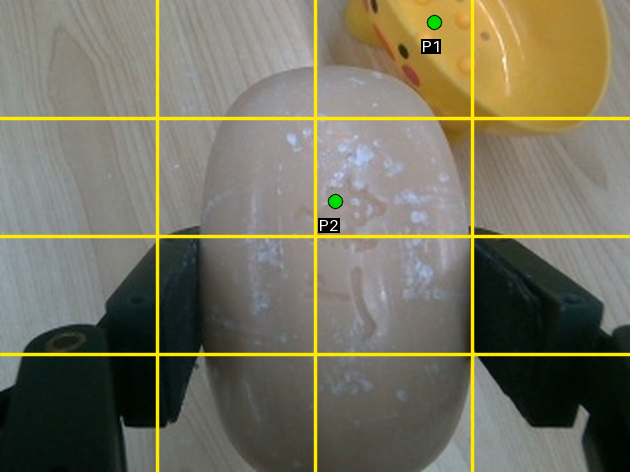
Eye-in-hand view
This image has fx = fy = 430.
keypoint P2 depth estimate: 8 centimeters.
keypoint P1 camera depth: 18 centimeters.
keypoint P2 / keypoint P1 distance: 14 centimeters.
